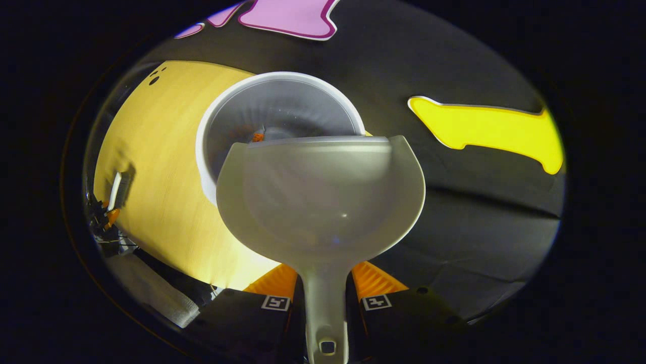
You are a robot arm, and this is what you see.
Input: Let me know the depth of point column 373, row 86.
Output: Approx. 21.1 cm
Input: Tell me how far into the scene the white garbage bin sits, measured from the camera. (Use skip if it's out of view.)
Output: Approx. 17.7 cm
